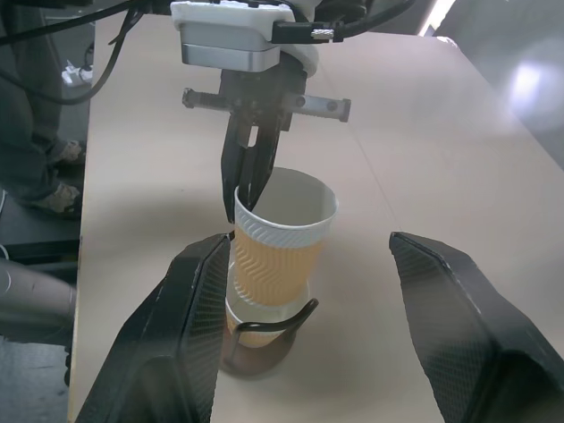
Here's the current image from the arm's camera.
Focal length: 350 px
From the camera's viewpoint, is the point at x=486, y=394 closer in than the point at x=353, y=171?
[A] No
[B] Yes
B
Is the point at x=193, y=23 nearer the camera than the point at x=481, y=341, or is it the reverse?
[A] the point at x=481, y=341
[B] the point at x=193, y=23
A
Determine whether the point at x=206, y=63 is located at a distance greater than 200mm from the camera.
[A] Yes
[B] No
B
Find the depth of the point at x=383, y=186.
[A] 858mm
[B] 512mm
B
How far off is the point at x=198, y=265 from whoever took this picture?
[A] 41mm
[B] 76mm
B
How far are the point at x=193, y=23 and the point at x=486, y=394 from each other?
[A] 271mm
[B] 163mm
B
